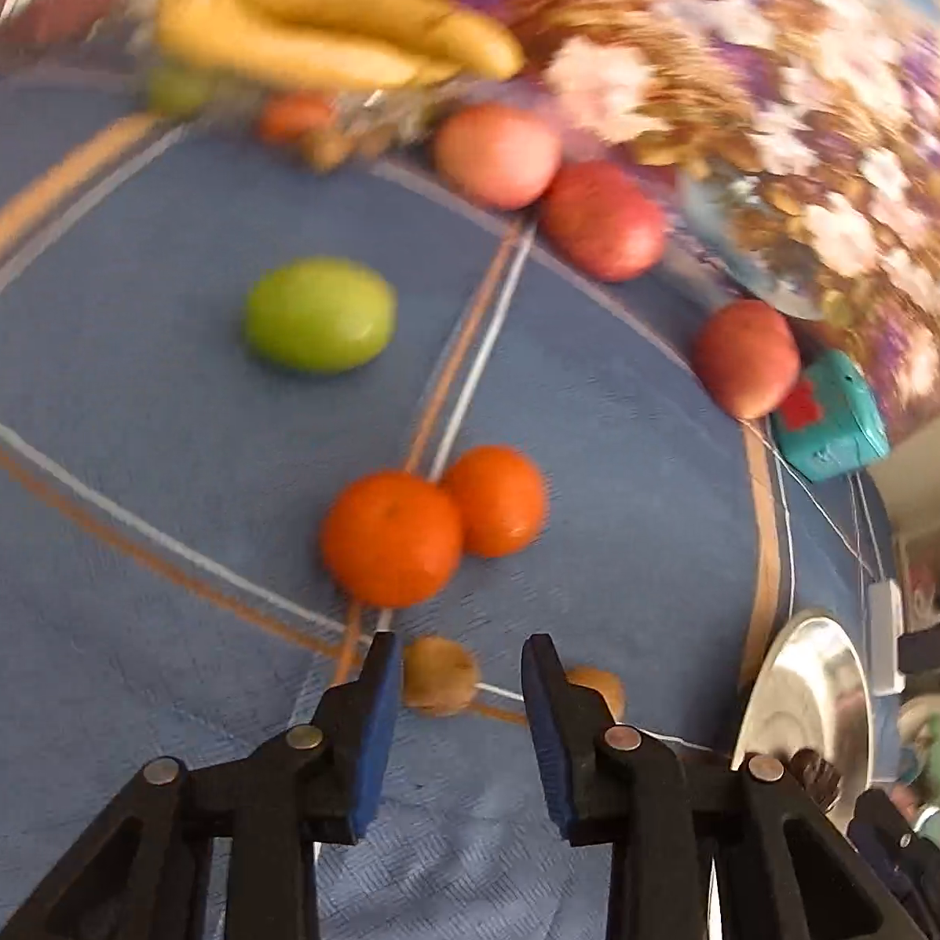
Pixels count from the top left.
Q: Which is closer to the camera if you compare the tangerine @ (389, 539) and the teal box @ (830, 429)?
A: tangerine
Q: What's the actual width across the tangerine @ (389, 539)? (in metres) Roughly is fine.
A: 0.04
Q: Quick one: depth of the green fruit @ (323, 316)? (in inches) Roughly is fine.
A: 5
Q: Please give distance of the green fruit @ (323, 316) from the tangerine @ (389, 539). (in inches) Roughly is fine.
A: 3
